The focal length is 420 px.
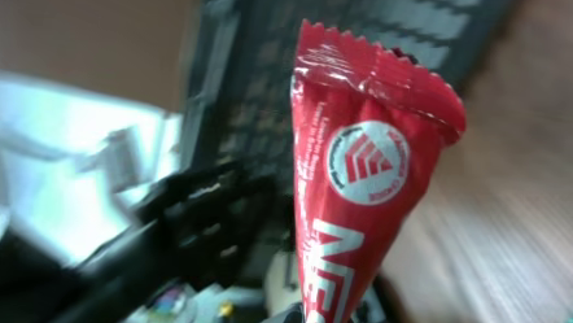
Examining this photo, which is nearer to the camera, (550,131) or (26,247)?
(26,247)

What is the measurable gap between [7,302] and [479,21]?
46.9 cm

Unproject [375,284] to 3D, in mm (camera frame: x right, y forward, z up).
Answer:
(124, 569, -171)

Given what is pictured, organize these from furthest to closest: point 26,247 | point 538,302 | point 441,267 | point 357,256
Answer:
point 441,267, point 538,302, point 26,247, point 357,256

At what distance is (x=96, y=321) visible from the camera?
307 mm

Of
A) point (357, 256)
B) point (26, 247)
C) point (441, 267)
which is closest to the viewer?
point (357, 256)

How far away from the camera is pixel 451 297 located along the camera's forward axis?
428 millimetres

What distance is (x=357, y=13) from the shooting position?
38.8cm

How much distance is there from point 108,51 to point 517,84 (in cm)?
71.3

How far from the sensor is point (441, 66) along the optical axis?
1.487 ft

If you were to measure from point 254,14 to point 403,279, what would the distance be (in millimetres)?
353

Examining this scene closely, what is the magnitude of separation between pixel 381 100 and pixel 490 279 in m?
0.379

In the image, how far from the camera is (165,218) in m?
0.310

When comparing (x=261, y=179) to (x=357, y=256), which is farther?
(x=261, y=179)

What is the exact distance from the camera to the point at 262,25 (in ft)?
1.242

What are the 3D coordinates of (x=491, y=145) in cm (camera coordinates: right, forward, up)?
(20.9, 41.1, 1.6)

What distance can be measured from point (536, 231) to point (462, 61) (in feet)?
0.674

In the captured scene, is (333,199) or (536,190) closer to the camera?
(333,199)

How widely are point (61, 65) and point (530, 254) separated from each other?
2.723ft

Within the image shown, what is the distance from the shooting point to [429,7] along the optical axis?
40.1 cm

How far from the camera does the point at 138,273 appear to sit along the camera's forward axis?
0.308 m

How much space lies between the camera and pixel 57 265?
0.302 m

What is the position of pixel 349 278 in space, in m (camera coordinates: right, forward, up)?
(0.011, 0.074, -0.021)
